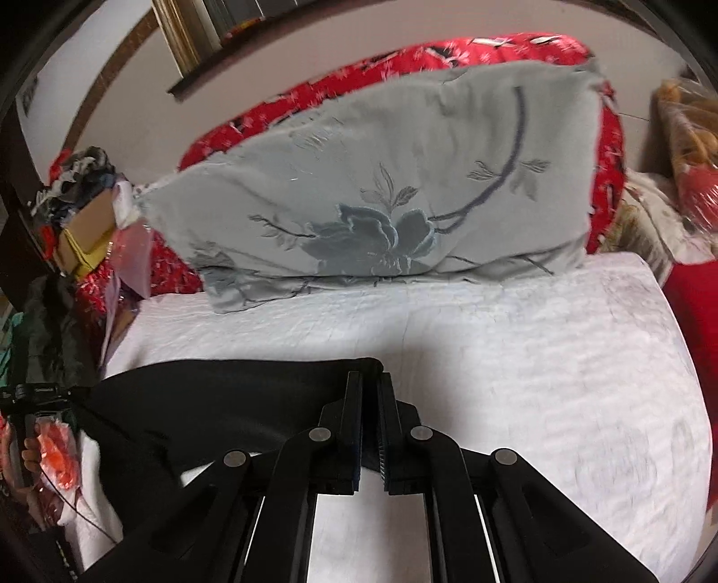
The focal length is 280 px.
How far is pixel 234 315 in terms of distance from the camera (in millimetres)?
452

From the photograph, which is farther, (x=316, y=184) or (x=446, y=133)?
(x=316, y=184)

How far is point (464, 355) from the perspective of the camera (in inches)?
10.90

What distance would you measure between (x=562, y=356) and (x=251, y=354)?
398 millimetres

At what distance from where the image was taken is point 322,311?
0.387m

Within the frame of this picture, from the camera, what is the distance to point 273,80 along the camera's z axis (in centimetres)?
46.2

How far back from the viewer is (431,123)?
0.710 ft

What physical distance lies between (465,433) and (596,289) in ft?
0.813

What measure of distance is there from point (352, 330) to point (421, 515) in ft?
0.750

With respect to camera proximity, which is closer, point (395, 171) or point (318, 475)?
point (318, 475)

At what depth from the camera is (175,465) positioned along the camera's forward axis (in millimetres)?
242

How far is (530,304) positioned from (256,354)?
36.7 cm

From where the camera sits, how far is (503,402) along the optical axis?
23.1 centimetres

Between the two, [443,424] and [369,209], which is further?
[369,209]

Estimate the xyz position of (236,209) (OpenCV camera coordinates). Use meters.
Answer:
(-0.170, -0.131, 0.320)

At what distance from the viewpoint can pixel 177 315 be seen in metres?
0.534

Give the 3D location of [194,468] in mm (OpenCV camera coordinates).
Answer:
(-201, 187, 239)

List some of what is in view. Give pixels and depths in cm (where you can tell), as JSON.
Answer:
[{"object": "pants", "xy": [216, 404]}, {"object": "quilt", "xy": [516, 359], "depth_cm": 25.3}, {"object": "grey floral pillow", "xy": [382, 202], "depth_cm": 28.7}, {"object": "cardboard box", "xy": [85, 233]}]
